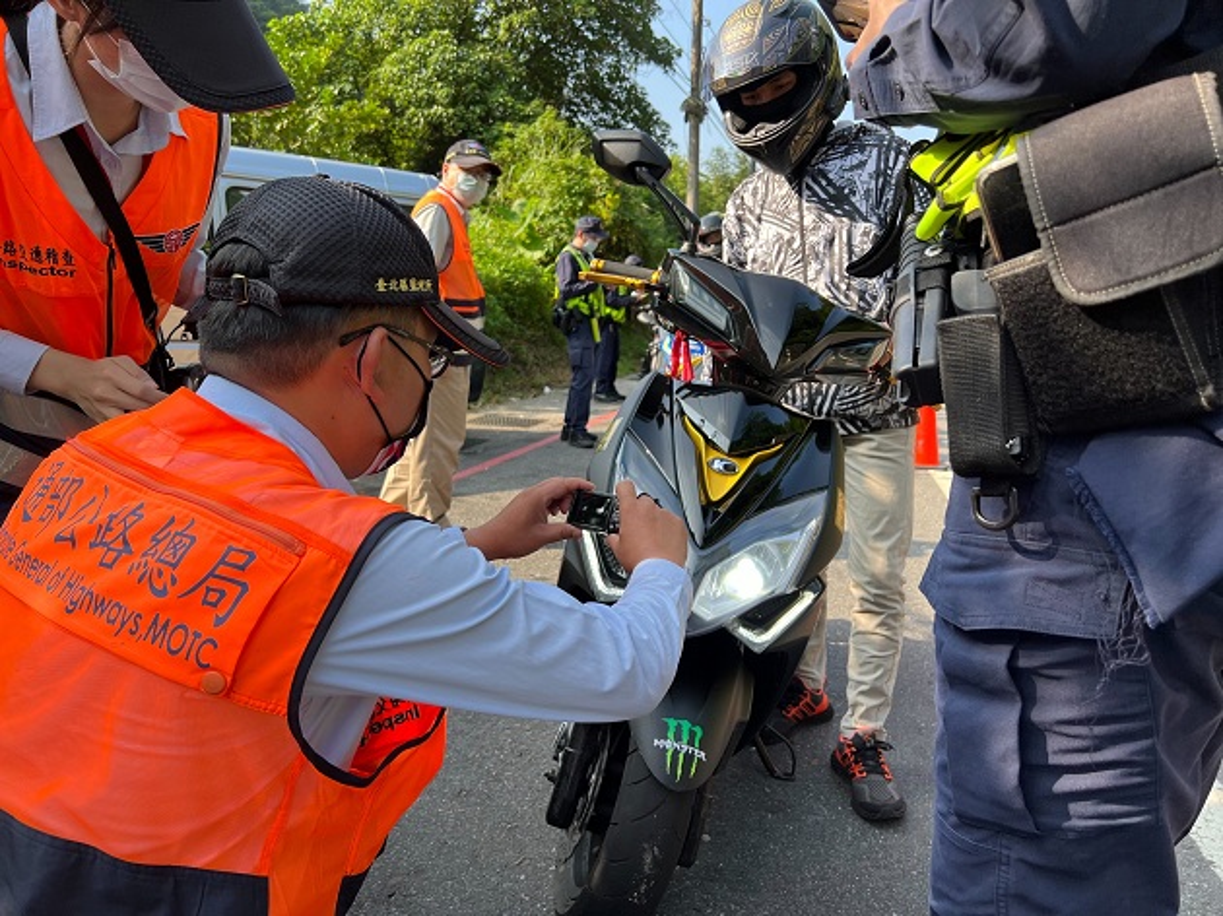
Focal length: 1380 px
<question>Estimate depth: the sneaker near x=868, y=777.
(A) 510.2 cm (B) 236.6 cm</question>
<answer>B</answer>
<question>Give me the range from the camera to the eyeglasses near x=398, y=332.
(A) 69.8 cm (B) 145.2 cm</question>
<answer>B</answer>
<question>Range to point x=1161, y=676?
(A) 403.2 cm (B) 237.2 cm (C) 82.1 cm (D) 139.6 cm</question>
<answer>D</answer>
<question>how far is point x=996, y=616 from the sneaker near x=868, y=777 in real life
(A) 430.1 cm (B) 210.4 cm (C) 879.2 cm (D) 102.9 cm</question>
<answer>D</answer>
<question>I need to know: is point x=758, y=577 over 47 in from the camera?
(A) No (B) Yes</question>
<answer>B</answer>
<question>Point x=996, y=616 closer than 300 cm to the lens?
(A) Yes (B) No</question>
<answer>A</answer>
